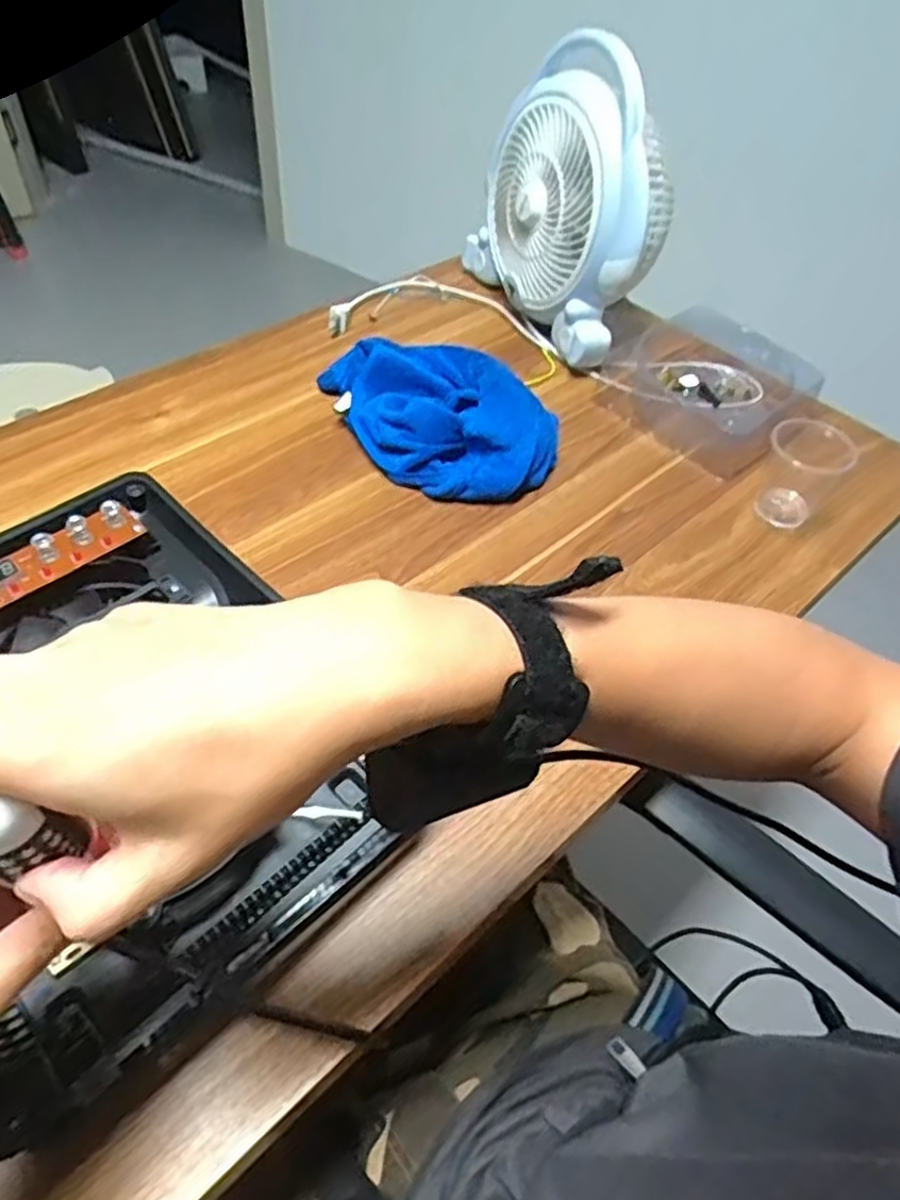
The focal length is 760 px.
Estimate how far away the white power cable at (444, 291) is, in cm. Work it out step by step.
Opposite edges: (327, 323), (551, 343)
Physical size: about 25.6 cm
Size in pixels = sqrt((551 - 327)^2 + (343 - 323)^2) = 225 px
Distance = focal length * physical size / size in pixels = 760 * 25.6 / 225 = 86.5 cm
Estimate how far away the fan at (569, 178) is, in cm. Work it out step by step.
Opposite edges: (635, 59), (513, 309)
Physical size: about 29.0 cm
Size in pixels = sqrt((635 - 513)^2 + (309 - 59)^2) = 278 px
Distance = focal length * physical size / size in pixels = 760 * 29.0 / 278 = 79.3 cm
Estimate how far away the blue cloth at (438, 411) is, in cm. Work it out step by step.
Opposite edges: (343, 420), (558, 420)
Physical size: about 19.9 cm
Size in pixels = 558 - 343 = 215 px
Distance = focal length * physical size / size in pixels = 760 * 19.9 / 215 = 70.3 cm
